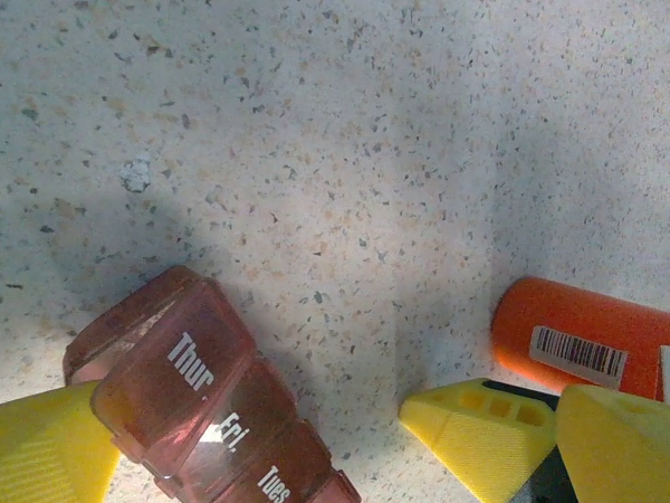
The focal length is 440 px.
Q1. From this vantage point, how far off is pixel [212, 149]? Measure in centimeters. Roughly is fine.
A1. ~12 cm.

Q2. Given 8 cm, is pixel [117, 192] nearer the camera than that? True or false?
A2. False.

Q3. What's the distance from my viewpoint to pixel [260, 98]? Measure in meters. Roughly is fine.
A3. ~0.13 m.

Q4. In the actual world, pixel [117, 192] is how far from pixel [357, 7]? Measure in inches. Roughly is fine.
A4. ~4 in.

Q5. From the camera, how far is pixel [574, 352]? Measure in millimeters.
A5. ~190 mm.

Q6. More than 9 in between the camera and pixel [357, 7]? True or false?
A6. False.

